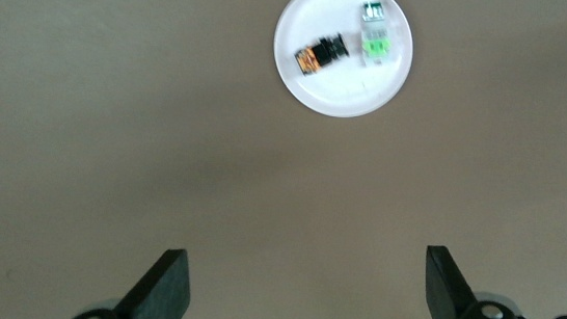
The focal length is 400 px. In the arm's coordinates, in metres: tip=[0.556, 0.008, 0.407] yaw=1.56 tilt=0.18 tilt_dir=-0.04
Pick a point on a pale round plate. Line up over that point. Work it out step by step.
Pale round plate: pixel (347, 88)
Where the gripper would land: (329, 70)
Gap right in the picture ≈ 0.025 m
Gap up in the picture ≈ -0.027 m
Picture right, in the arm's axes = (cos(yaw), sin(yaw)) = (cos(1.56), sin(1.56)) = (0.011, 1.000)
Picture up, in the arm's axes = (-sin(yaw), cos(yaw)) = (-1.000, 0.011)
Move = gap right × picture right + gap up × picture up = 0.025 × (0.011, 1.000) + (-0.027) × (-1.000, 0.011) = (0.027, 0.025) m
New position = tip + move = (0.556, 0.008) + (0.027, 0.025) = (0.583, 0.033) m
Distance to move = √(0.027² + 0.025²) = 0.037 m
Lined up before moving (within 0.02 m)? 0.037 ≥ 0.02, so no
